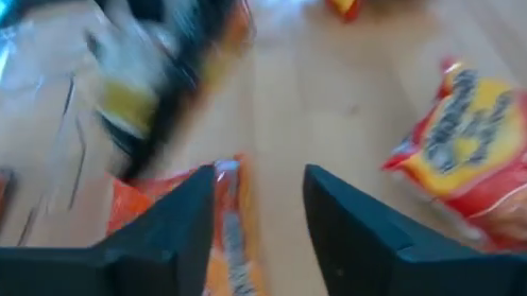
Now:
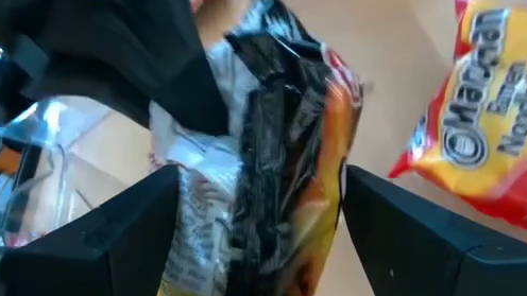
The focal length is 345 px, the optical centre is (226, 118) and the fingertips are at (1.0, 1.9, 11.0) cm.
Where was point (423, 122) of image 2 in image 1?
[410, 136]
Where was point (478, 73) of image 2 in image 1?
[457, 110]
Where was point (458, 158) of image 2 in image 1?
[434, 165]
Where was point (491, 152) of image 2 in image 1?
[459, 164]
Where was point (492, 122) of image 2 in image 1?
[462, 144]
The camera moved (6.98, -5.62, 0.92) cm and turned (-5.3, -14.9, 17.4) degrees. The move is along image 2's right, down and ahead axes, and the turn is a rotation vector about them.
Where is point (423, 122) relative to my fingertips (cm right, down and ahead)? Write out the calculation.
Same point in image 1: (410, 136)
Lens distortion: small
Without the rotation = (410, 136) rotated by (5.3, 14.9, -17.4) degrees = (539, 21)
Shift in x = 539 − 423 = 116 px
Pixels from centre = 539 − 226 = 313 px
Depth = (focal length × move right − pixels from centre × move ahead) ÷ shift = (345 × 6.98 − 313 × 0.92) ÷ 116 = (2408.1 − 287.96) ÷ 116 = 2120.14 ÷ 116 = 18.3 cm
Right of the camera ≈ 10.6 cm
Down from the camera ≈ 0.2 cm
From the fingertips = (right, down, depth) − fingertips = (10.6, 0.2, 18.3) − (1.0, 1.9, 11.0) = (9.6, -1.7, 7.3) cm
Between the fingers? no
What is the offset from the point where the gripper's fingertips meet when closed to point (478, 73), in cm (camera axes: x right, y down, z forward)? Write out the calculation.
Same point in image 1: (457, 110)
Lens distortion: small
Without the rotation = (457, 110) rotated by (5.3, 14.9, -17.4) degrees = (600, -32)
Shift in x = 600 − 478 = 122 px
Pixels from centre = 600 − 226 = 374 px
Depth = (focal length × move right − pixels from centre × move ahead) ÷ shift = (345 × 6.98 − 374 × 0.92) ÷ 122 = (2408.1 − 344.08) ÷ 122 = 2064.02 ÷ 122 = 16.9 cm
Right of the camera ≈ 12.5 cm
Down from the camera ≈ -2.2 cm
From the fingertips = (right, down, depth) − fingertips = (12.5, -2.2, 16.9) − (1.0, 1.9, 11.0) = (11.5, -4.1, 5.9) cm
Between the fingers? no
